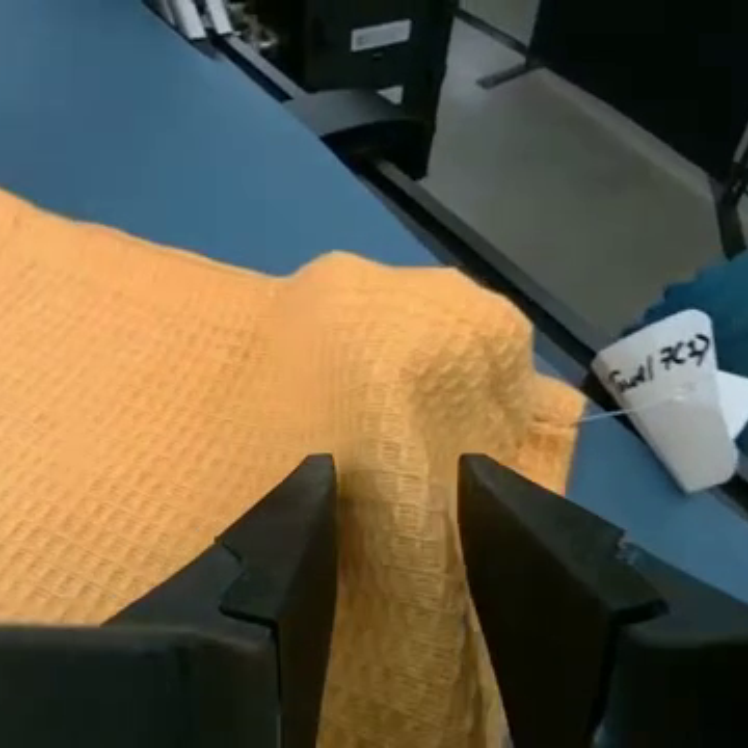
What is the projected distance from the fingertips to the small white tag along the approach direction?
Estimated 2.1cm.

Relative to my gripper, is the small white tag on the left or the right?
The small white tag? right.

Along the gripper's own up/down axis, how far is the small white tag from the gripper's pointing line?
1.0cm up relative to the gripper axis.

